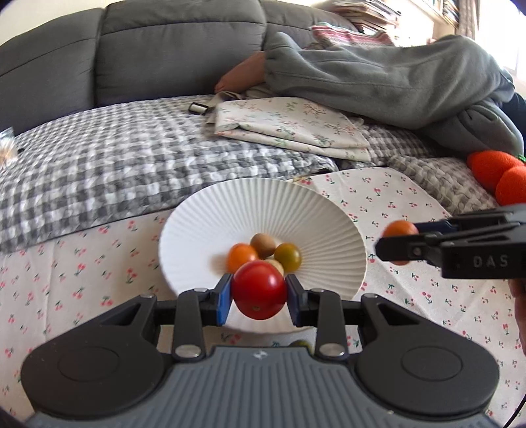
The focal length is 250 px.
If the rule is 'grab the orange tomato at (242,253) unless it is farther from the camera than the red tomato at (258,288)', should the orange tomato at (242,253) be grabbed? No.
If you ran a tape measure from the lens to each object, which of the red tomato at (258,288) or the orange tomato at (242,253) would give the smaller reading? The red tomato.
